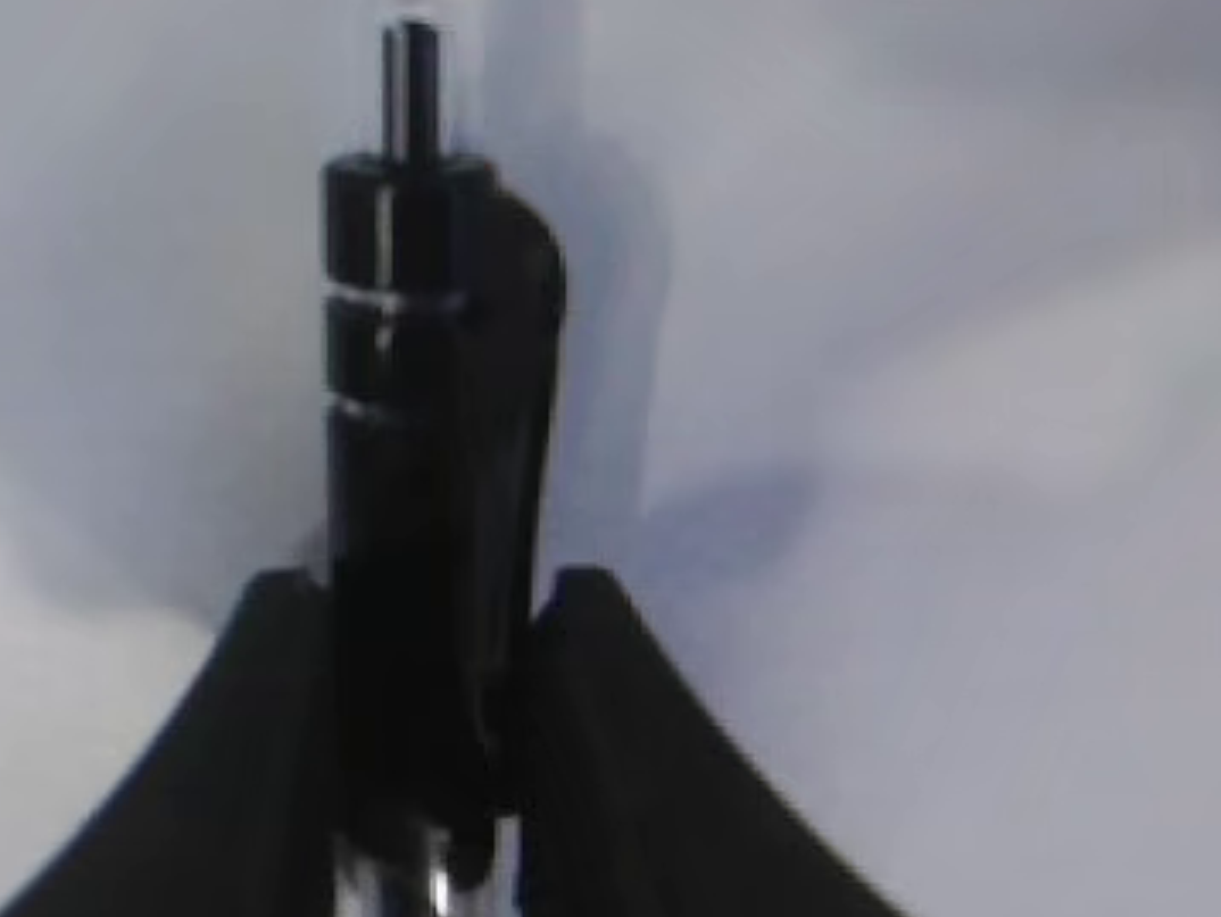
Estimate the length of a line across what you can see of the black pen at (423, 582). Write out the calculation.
Real size ~ 1.4 cm
Edge pixels: (324, 582), (529, 584)
Apparent size = sqrt((529 - 324)**2 + (584 - 582)**2) = 205 px
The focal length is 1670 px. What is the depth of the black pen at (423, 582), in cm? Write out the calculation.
Distance = focal length * real size / apparent size = 1670 * 1.4 / 205 = 11.4 cm
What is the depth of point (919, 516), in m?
0.131
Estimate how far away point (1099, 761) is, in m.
0.137
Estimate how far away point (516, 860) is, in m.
0.117
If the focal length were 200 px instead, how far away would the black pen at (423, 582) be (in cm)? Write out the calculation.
Distance = focal length * real size / apparent size = 200 * 1.4 / 205 = 1.4 cm
